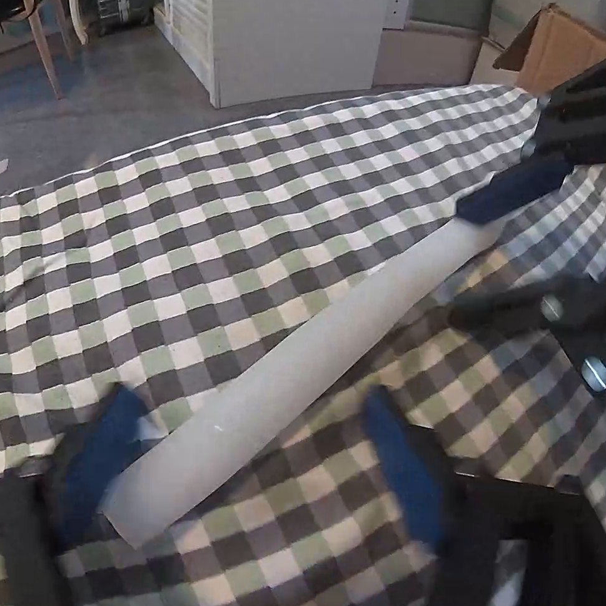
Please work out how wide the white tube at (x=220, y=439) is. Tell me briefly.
The breadth of the white tube at (x=220, y=439) is about 2.1 cm.
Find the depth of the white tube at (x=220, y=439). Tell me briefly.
Seen from the camera, the white tube at (x=220, y=439) lies at a depth of 10.2 cm.
